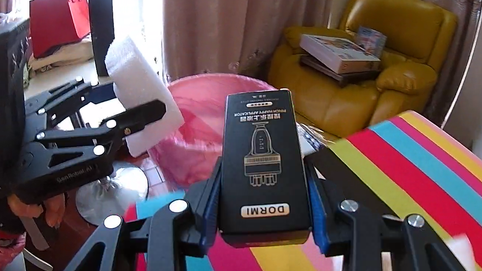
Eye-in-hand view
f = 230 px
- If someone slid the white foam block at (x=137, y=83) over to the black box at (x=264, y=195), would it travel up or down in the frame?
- Down
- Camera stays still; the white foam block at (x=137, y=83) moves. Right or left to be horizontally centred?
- Right
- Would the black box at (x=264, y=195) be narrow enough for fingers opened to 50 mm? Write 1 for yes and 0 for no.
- 1
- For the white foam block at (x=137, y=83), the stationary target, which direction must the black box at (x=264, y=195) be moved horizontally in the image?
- Left
